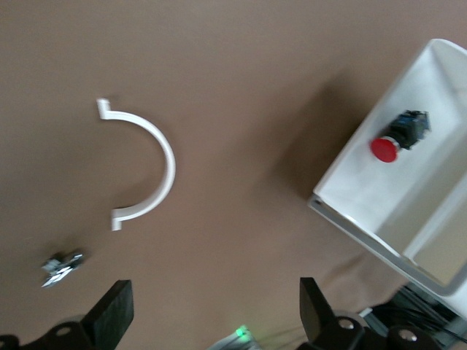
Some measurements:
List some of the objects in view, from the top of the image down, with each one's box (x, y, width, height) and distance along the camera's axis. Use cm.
- white plastic bin: [309, 39, 158, 280]; 43.6 cm
- white curved plastic part: [97, 98, 79, 132]; 43.0 cm
- red emergency stop button: [371, 137, 28, 26]; 38.7 cm
- shiny metal part: [42, 251, 42, 36]; 42.3 cm

